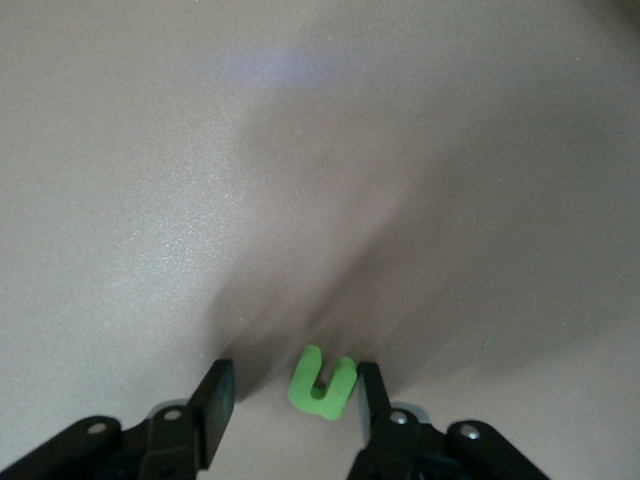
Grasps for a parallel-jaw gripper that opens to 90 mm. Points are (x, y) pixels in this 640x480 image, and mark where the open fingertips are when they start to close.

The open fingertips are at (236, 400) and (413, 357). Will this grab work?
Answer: Yes

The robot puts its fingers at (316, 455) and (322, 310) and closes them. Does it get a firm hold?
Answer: No

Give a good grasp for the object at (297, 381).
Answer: [[266, 363], [375, 398]]

